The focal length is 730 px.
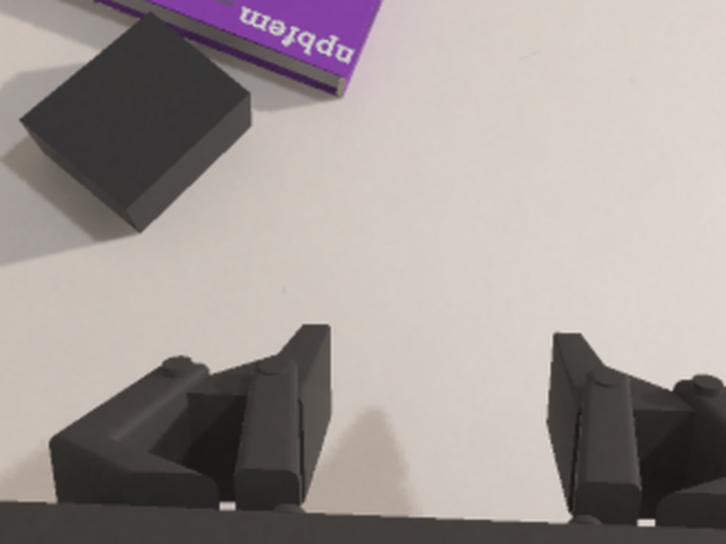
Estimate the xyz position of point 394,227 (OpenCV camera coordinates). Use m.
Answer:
(0.009, -0.012, 0.198)

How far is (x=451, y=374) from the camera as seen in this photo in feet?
0.62

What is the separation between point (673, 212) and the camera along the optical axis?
209 mm

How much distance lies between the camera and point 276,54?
19.9 cm

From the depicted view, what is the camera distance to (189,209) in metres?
0.19

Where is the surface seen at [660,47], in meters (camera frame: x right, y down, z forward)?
(0.095, -0.072, 0.223)

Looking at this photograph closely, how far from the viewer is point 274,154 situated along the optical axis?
0.652 feet

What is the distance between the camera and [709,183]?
213 millimetres

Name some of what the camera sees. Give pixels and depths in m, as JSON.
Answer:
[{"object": "block", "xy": [140, 121], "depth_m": 0.176}]

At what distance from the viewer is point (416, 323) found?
19.2 centimetres

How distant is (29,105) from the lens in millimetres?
194
